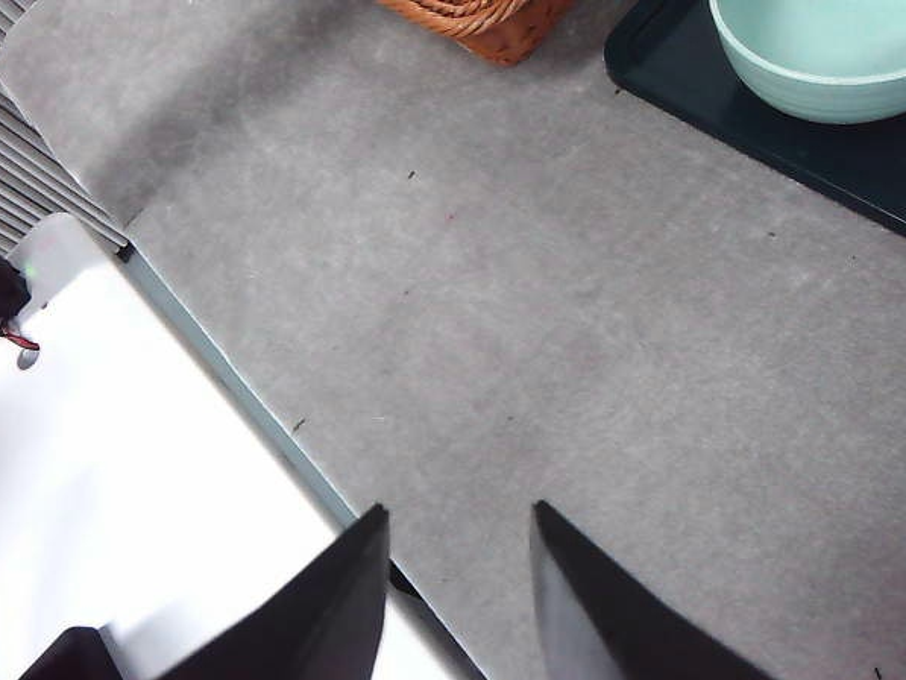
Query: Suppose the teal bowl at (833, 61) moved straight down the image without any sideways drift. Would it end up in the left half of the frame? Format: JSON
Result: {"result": "no"}
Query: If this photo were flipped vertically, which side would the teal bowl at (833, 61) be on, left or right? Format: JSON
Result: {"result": "right"}
